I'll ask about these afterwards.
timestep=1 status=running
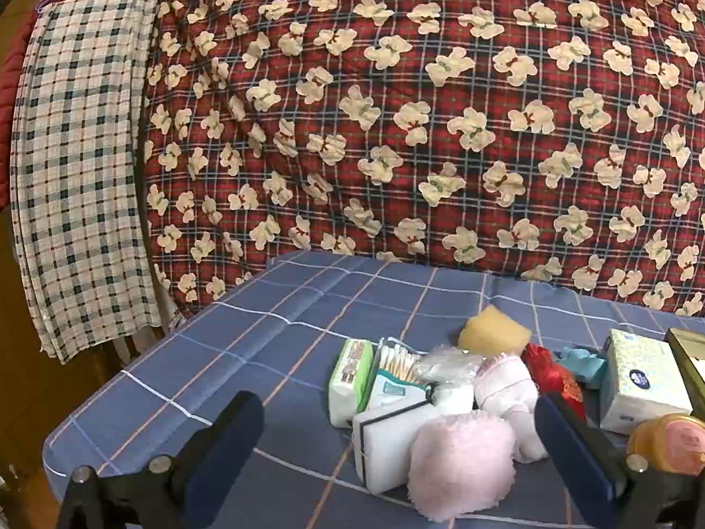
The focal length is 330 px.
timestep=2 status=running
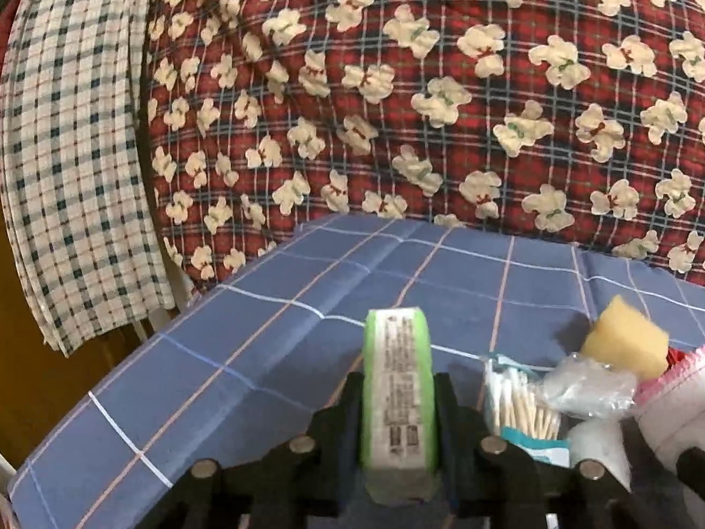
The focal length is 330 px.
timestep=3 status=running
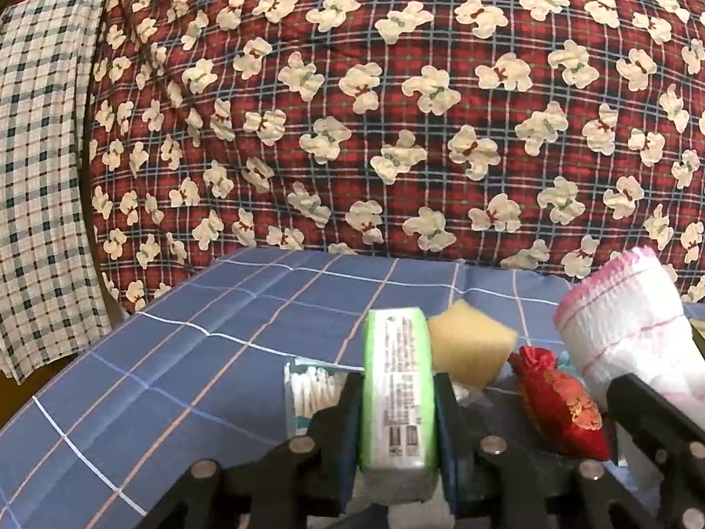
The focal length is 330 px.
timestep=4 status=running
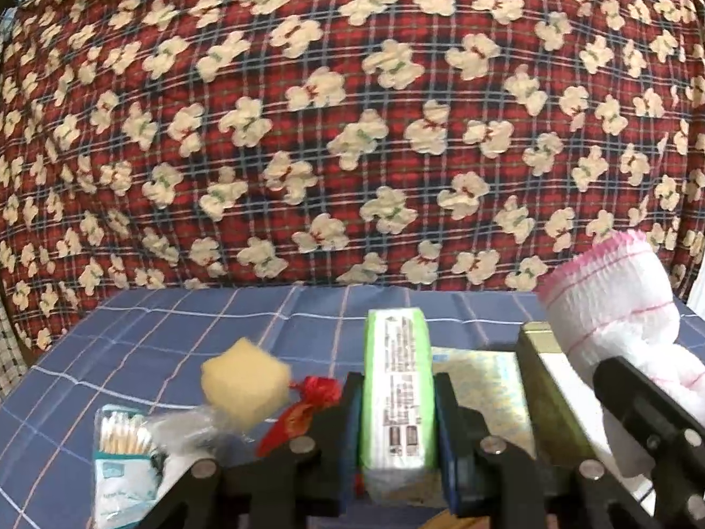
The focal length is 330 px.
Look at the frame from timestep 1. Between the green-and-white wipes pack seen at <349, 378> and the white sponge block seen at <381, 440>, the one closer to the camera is the white sponge block.
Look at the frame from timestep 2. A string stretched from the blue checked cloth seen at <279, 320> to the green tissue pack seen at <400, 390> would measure 191 mm.
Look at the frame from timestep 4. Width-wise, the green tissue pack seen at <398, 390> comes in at 23 mm.
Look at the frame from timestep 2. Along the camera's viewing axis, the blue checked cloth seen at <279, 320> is 266 mm out.
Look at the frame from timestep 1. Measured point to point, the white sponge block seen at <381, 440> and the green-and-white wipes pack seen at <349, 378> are 65 mm apart.
